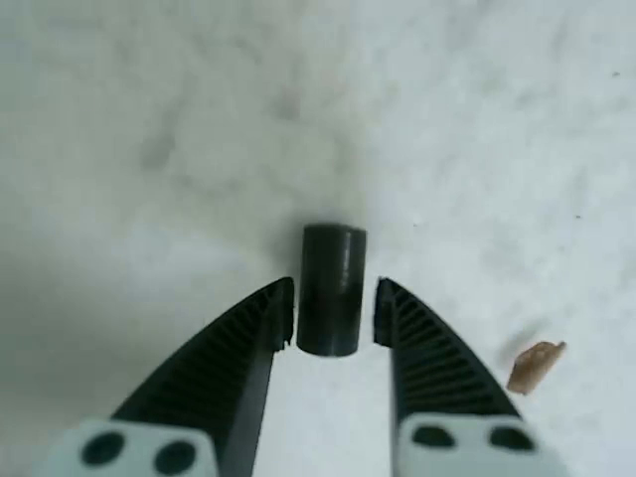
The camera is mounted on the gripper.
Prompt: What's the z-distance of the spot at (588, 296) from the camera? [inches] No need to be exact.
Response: 6 in

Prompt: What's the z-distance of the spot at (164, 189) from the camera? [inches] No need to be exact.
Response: 5 in

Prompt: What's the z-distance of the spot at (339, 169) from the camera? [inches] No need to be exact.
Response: 5 in

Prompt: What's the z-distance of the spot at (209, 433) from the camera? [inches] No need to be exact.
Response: 3 in

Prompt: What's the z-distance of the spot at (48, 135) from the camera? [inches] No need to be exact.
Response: 5 in

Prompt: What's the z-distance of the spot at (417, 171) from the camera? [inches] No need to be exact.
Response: 5 in

